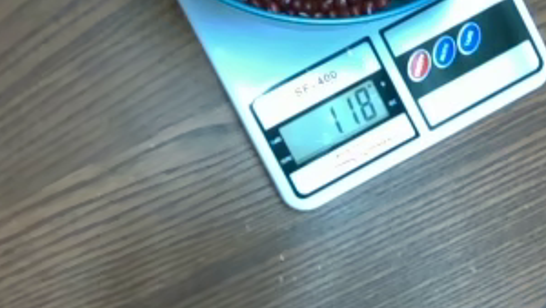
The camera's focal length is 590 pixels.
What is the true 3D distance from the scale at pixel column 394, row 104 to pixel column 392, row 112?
0.4 cm.
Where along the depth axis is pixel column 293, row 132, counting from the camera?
28.9 cm.
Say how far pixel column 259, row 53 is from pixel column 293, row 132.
4.2 cm.
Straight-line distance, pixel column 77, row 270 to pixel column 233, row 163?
9.6 cm.
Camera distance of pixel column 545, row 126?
30.8 cm.
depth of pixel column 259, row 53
28.9 cm.
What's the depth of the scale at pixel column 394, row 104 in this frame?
29.1 cm.
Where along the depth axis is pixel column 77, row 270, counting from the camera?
30.2 cm.
